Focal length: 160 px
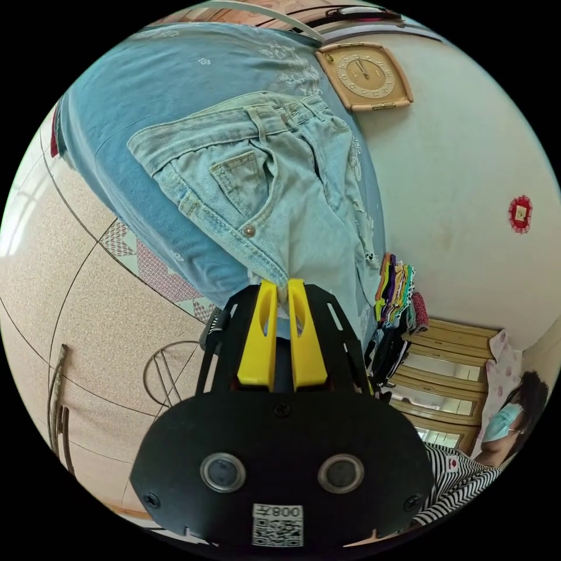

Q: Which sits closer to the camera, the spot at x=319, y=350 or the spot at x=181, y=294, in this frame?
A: the spot at x=319, y=350
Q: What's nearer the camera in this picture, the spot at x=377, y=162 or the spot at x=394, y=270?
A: the spot at x=377, y=162
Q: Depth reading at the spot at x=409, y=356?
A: 133.2 cm
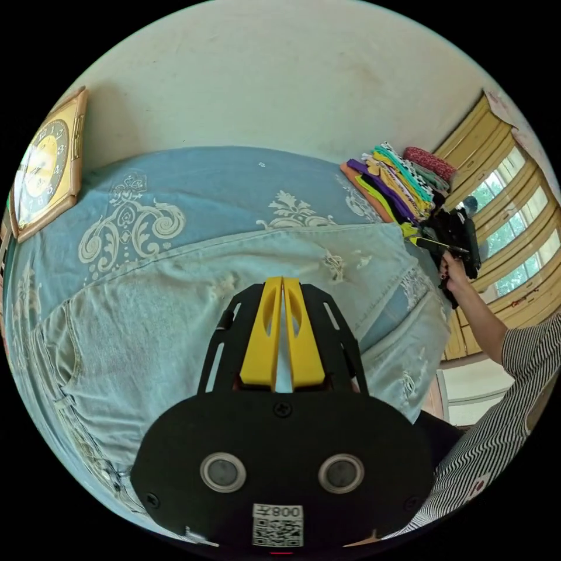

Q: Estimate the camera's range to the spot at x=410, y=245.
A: 58.7 cm
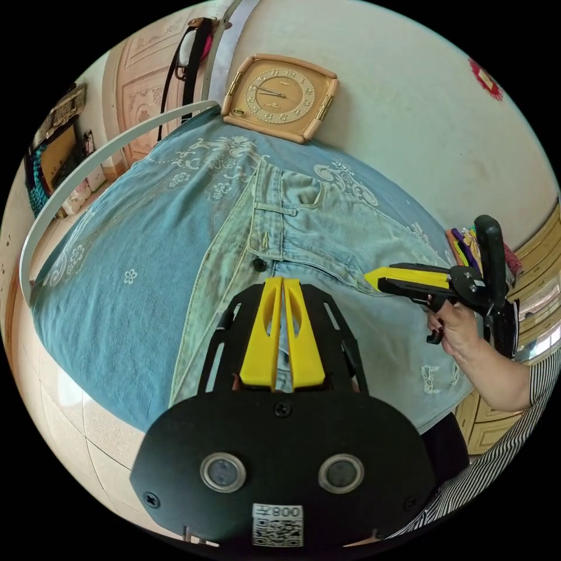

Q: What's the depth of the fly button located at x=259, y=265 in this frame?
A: 21.9 cm
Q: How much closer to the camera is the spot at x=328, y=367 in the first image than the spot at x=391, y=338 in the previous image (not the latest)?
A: 24.1 cm
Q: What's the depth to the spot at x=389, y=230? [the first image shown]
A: 93.4 cm
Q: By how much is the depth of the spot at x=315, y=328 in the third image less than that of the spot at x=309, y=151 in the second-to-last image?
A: 46.1 cm
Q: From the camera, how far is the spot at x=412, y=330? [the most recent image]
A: 25.8 cm
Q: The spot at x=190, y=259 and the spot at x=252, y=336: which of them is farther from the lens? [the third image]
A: the spot at x=190, y=259
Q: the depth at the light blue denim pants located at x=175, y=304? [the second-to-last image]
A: 19.2 cm
